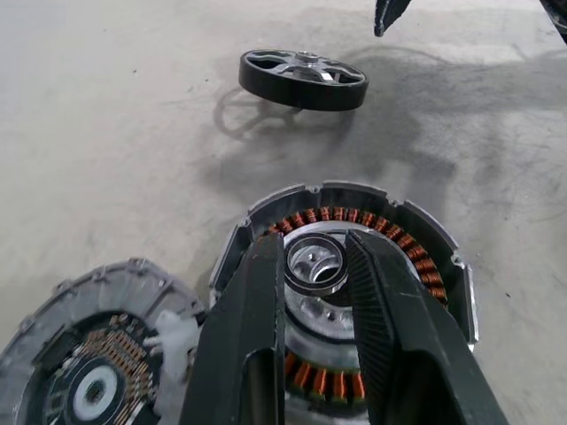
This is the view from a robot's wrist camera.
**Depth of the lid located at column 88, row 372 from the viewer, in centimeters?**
12.2 cm.

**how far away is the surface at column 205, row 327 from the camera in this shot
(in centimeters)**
Roughly 6.6 cm from the viewpoint.

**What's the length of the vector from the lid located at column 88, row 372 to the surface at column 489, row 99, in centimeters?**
Looks like 27.6 cm.

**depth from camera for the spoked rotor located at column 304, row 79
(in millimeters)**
About 199 mm.

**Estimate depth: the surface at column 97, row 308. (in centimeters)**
Its depth is about 13.1 cm.

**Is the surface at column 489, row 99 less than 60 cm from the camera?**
Yes.

